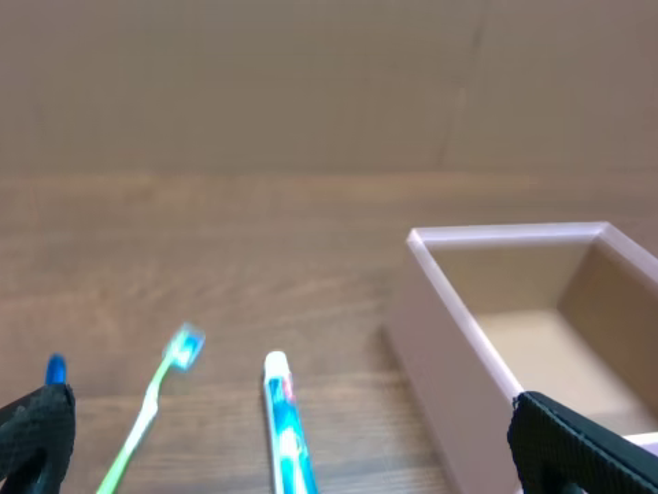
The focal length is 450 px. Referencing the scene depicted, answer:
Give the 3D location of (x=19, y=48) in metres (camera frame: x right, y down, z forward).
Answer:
(-0.348, -0.223, 0.472)

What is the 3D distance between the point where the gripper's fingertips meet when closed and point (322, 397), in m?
0.261

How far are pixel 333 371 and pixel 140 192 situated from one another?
35.5 centimetres

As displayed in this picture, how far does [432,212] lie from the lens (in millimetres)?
602

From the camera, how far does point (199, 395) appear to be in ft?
1.075

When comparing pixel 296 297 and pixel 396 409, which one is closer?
pixel 396 409

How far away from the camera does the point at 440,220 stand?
588mm

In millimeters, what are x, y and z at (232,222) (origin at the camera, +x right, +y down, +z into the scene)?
(-116, -29, 525)

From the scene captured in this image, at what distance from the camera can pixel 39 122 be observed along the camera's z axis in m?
0.522

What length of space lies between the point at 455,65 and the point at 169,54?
0.377m

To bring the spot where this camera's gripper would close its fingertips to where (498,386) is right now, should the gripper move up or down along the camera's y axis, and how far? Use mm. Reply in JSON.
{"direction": "down", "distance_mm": 43}

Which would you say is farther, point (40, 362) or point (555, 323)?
point (555, 323)

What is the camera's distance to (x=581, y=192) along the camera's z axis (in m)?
0.711

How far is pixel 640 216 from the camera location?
2.192 ft

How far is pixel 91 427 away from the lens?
0.963 feet

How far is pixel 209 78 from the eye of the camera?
0.545m

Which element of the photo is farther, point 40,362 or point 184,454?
point 40,362

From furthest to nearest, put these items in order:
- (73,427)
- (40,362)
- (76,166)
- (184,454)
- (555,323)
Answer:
(76,166), (555,323), (40,362), (184,454), (73,427)

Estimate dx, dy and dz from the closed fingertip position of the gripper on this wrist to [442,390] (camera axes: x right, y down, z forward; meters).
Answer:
(0.086, 0.066, 0.220)

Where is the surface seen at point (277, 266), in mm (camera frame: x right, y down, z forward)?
(-55, 21, 467)

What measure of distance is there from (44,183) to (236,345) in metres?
0.375

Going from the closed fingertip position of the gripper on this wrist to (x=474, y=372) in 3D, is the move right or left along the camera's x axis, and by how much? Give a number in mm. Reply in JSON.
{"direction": "right", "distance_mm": 96}

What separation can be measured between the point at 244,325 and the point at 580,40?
61.0cm

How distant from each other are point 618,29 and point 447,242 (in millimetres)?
512

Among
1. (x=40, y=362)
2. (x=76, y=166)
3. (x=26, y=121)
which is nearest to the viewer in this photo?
(x=40, y=362)

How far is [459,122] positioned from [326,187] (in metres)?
0.225

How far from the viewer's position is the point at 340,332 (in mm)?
402
